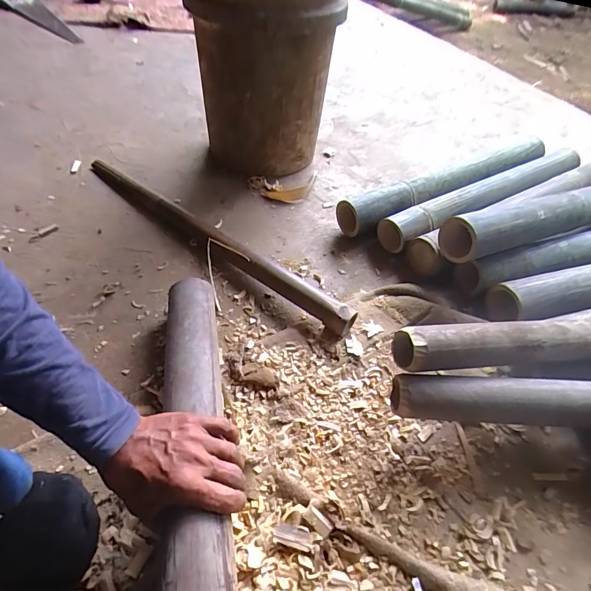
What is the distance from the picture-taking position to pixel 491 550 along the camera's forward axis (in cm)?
44.1

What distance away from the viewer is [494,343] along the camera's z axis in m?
0.48

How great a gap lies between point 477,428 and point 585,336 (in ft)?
0.62

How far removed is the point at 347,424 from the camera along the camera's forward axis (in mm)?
527

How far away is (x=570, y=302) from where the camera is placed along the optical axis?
2.043ft

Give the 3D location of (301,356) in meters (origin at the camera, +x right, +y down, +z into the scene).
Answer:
(0.009, 0.095, 0.588)

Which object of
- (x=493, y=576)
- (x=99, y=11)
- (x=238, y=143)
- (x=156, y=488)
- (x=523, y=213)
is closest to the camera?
(x=156, y=488)

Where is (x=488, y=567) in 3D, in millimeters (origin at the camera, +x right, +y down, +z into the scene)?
(221, 313, 432)

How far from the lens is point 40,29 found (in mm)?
1079

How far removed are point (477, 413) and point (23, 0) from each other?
5.502 ft

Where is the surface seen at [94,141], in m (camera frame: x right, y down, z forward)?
(-0.466, -0.356, 0.884)

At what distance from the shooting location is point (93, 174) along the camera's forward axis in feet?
2.71

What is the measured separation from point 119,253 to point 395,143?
0.73 m

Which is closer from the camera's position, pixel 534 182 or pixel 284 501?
pixel 284 501

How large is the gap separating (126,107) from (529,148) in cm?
101.1

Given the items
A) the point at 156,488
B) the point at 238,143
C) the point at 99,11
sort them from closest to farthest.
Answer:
the point at 156,488, the point at 238,143, the point at 99,11

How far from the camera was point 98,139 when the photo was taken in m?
0.90

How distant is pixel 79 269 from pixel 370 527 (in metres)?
0.60

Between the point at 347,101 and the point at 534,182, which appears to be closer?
the point at 534,182

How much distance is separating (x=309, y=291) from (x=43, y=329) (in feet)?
1.21

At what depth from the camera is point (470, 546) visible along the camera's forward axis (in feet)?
1.46

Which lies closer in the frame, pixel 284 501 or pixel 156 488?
pixel 156 488

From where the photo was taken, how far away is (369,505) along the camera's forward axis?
463 millimetres
